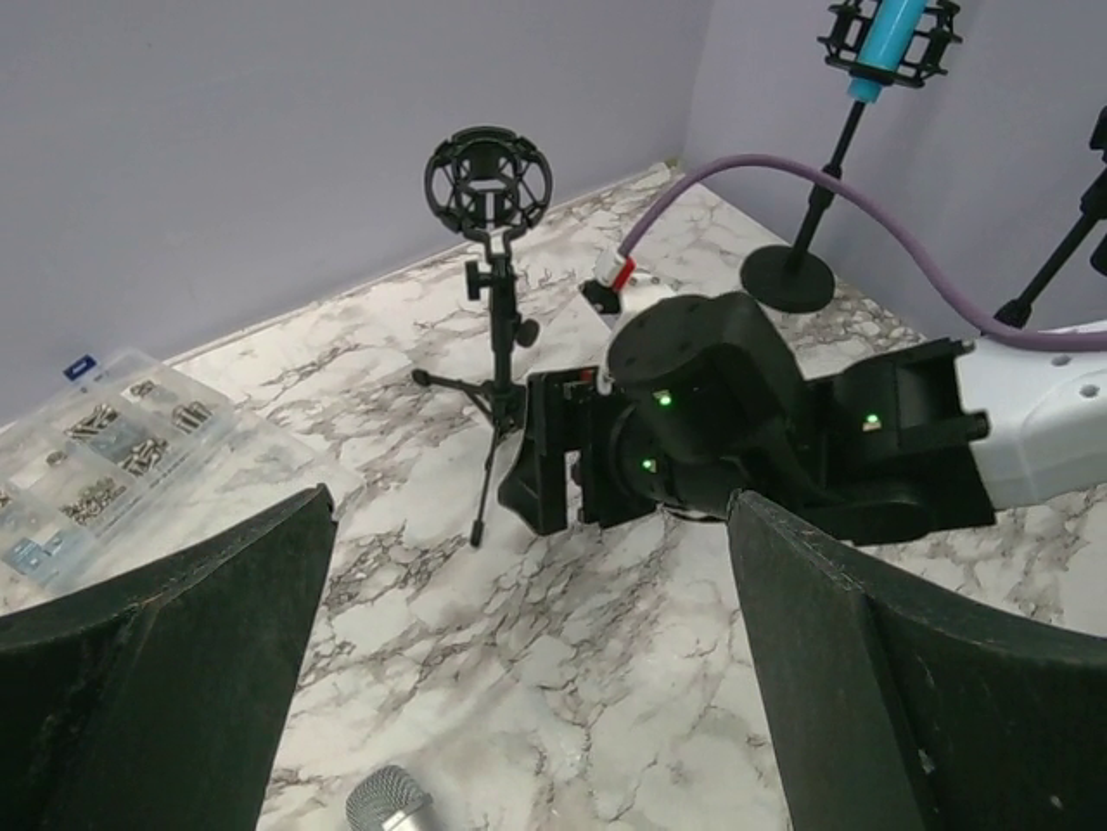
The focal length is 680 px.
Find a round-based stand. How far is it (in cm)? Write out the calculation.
Pixel: (805, 289)
Edges: (742, 266), (833, 294)
Size in the image = √((833 − 742)² + (294 − 266)²) = 95 px
Actual size ≈ 10.8 cm
Depth = focal length × actual size ÷ size in the image = 680 × 10.8 ÷ 95 = 77.3 cm
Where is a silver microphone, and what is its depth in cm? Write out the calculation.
Pixel: (390, 800)
Edges: (348, 798), (429, 798)
Size in the image = 429 − 348 = 81 px
Actual size ≈ 4.8 cm
Depth = focal length × actual size ÷ size in the image = 680 × 4.8 ÷ 81 = 40.3 cm
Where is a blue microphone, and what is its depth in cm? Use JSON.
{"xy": [883, 30], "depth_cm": 52.4}
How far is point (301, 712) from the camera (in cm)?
46.7
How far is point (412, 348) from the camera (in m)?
0.694
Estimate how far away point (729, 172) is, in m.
0.920
